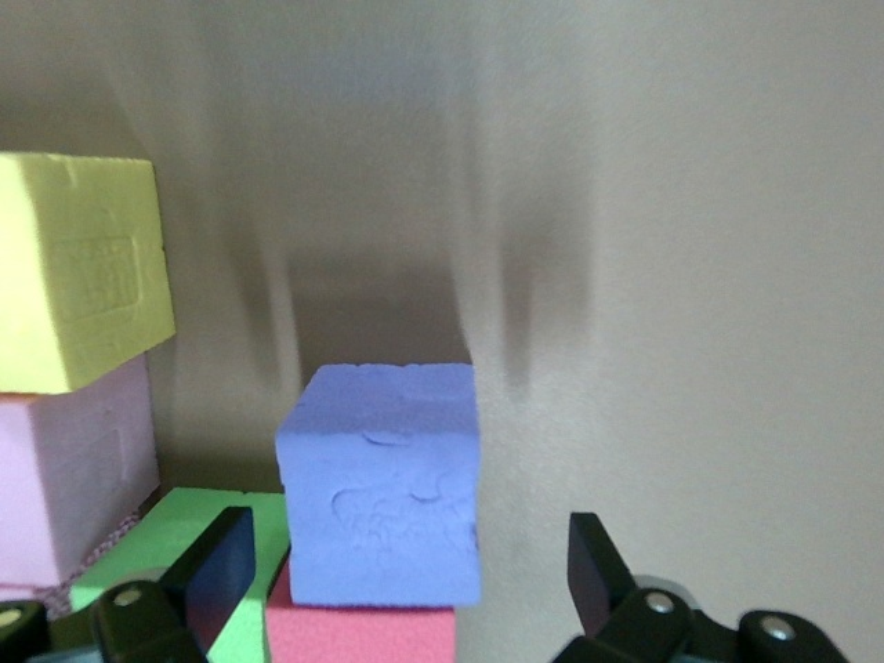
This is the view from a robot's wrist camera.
Work out how far left or right the purple block seen at x=380, y=484 is from the claw. Use millimeters. Roughly is fine.
=> 7 mm to the left
Quick one: lateral offset from the jaws to the red block seen at x=359, y=633? Use millimeters. Roughly is fine.
=> 15 mm to the left
